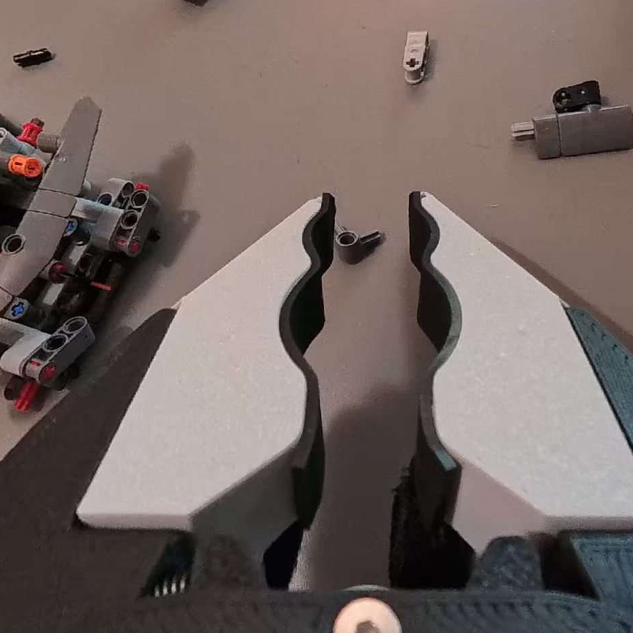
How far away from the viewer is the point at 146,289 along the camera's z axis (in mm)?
205

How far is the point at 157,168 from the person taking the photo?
224 mm

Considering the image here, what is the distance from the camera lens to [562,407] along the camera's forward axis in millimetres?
75

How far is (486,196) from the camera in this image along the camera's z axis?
0.594 feet

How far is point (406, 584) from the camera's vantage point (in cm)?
15.1

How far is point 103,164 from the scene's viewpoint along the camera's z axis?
0.761ft
